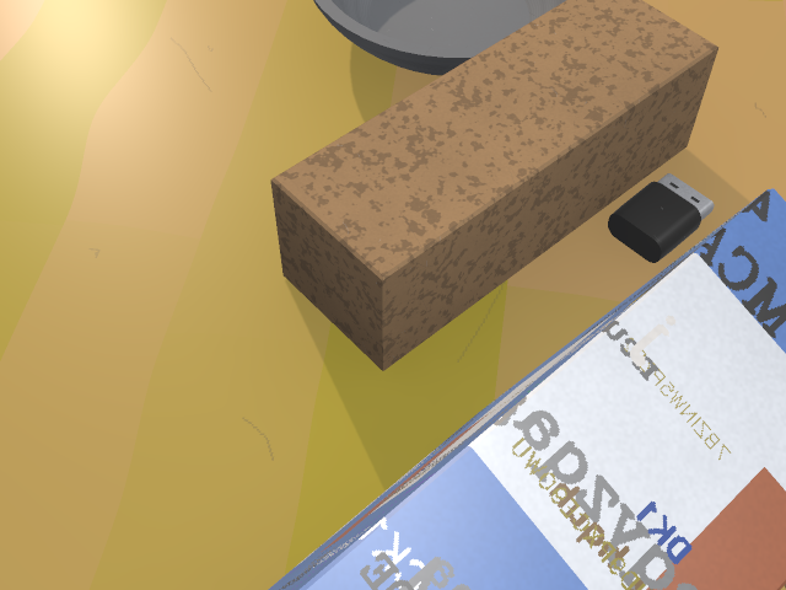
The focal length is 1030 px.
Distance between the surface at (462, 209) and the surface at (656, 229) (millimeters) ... 71 millimetres
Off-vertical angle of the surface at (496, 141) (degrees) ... 90°
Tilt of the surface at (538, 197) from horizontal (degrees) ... 90°
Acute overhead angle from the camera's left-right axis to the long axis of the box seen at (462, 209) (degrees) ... 41°
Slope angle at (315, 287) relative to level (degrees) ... 90°
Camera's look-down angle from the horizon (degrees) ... 53°
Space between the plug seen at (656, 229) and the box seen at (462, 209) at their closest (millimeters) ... 5 millimetres
